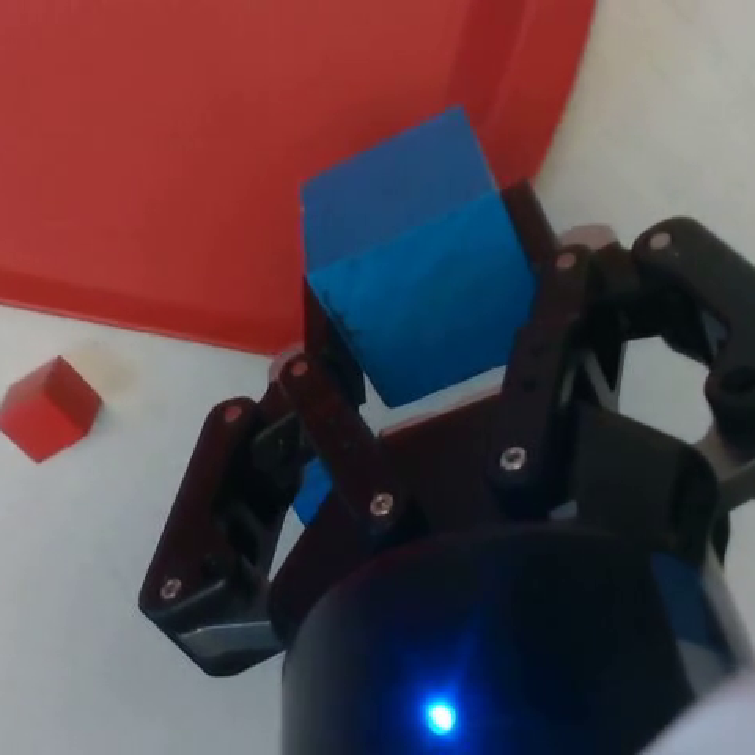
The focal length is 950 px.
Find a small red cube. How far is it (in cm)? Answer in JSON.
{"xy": [47, 409], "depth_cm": 40.1}
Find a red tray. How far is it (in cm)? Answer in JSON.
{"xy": [82, 158], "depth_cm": 36.2}
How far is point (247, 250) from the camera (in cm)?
38.2
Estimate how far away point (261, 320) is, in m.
0.40
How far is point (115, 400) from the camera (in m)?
0.43
